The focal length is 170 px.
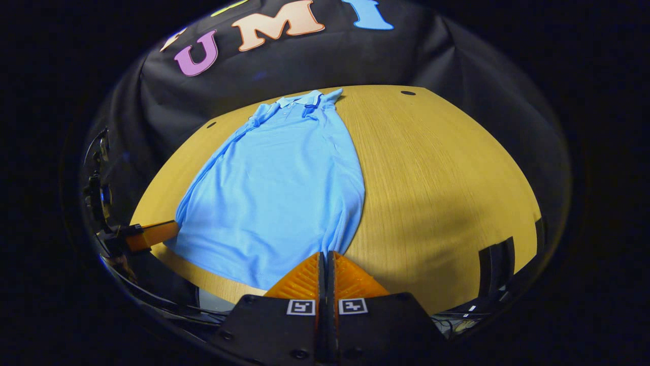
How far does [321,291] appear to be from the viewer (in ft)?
0.28

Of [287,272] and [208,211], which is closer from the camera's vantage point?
[287,272]

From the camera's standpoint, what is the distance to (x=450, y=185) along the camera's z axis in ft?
0.61

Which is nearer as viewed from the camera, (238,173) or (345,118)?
(238,173)

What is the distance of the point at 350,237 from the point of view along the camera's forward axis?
0.554 feet

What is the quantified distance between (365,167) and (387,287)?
18.3cm

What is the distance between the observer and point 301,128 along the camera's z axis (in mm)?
337

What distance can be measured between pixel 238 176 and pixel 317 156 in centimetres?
15.1

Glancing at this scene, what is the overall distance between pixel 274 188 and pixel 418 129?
0.31 meters

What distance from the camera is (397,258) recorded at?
0.472ft

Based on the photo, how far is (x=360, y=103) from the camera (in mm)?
396

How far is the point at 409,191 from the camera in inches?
7.61

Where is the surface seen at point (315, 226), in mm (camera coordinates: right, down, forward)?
(-11, 53, 187)

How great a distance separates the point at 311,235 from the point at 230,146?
1.057 ft

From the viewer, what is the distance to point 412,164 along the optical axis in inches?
8.68

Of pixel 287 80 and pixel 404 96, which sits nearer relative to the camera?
pixel 404 96

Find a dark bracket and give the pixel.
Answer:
(494, 264)

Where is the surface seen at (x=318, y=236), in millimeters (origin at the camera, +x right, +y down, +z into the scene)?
(-8, 64, 178)
